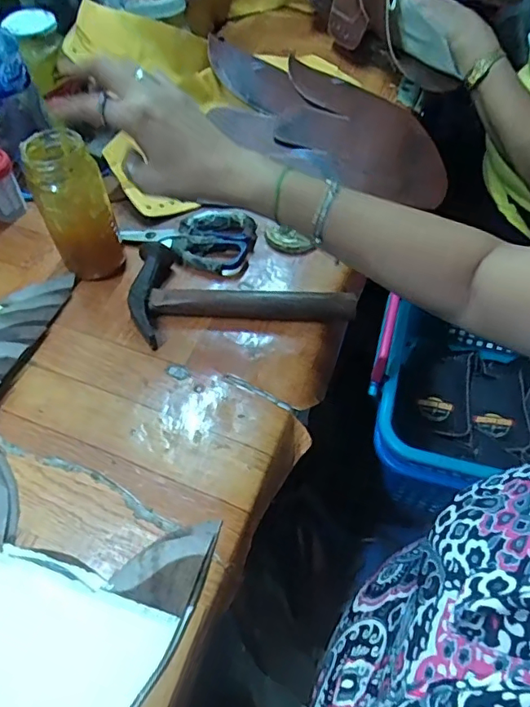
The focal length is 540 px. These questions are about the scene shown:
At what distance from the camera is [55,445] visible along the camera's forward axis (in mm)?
442

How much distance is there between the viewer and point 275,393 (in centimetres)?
47.3

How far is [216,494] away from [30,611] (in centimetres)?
14.7

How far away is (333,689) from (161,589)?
0.133 meters

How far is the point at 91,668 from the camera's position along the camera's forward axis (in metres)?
0.347

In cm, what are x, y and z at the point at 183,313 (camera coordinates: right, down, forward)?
(-7.8, -3.9, 51.7)

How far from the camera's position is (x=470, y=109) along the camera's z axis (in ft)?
2.413

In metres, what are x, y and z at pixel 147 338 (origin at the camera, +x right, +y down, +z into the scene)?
(-0.108, -0.014, 0.497)

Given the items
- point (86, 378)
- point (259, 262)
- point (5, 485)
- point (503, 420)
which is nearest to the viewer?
point (5, 485)

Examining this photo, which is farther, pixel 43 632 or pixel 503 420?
pixel 503 420

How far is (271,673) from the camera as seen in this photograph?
50.7 centimetres

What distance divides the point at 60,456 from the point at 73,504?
0.044 meters

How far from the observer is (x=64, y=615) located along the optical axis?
36.2 cm

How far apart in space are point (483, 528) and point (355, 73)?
723 mm

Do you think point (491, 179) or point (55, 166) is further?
point (491, 179)

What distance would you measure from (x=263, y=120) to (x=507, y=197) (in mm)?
407

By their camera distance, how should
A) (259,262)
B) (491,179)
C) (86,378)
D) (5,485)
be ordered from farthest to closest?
1. (491,179)
2. (259,262)
3. (86,378)
4. (5,485)

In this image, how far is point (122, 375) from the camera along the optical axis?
0.484 metres

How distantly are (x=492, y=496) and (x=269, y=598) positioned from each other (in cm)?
37.5

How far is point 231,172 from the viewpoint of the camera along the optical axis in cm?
41.5

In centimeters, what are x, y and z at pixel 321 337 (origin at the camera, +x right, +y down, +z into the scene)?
(5.4, -1.5, 50.7)

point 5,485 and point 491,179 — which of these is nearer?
point 5,485

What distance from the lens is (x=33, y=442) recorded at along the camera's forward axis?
44.4cm
